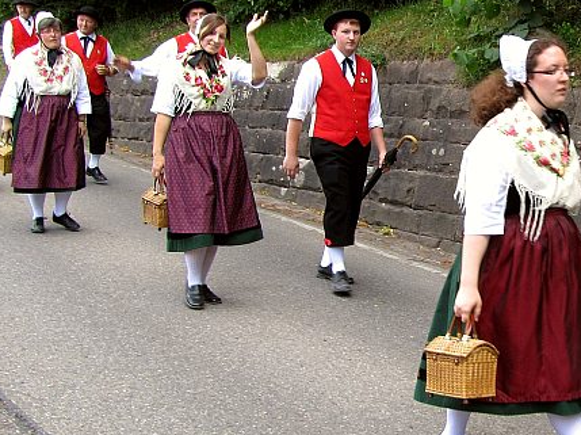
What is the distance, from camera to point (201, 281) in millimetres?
7170

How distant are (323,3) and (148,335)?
29.0 feet

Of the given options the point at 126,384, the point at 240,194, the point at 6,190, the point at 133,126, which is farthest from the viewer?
the point at 133,126

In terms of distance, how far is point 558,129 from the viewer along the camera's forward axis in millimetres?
4275

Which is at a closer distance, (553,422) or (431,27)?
(553,422)

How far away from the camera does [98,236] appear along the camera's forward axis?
368 inches

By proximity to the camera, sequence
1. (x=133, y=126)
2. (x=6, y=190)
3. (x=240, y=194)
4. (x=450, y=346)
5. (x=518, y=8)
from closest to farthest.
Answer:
(x=450, y=346), (x=240, y=194), (x=518, y=8), (x=6, y=190), (x=133, y=126)

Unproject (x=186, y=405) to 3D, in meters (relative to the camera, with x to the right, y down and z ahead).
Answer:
(-0.49, 0.88, 5.12)

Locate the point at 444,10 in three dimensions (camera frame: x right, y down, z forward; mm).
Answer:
(1621, -2178, 11329)

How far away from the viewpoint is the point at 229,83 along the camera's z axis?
722 cm

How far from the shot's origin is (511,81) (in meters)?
4.30

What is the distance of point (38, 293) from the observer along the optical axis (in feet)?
23.7

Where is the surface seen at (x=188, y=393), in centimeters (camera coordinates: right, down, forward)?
(-49, 85, 530)

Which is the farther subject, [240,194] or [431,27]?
[431,27]

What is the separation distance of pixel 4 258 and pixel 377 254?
301 centimetres

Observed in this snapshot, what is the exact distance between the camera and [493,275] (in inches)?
163

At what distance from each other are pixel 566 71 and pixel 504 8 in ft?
19.6

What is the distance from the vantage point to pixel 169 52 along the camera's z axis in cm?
796

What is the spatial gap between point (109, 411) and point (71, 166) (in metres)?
5.03

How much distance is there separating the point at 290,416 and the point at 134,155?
35.3 feet

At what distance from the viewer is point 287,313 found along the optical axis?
23.0ft

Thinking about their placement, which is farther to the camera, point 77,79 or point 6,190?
point 6,190

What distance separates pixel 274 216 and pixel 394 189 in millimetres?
1481
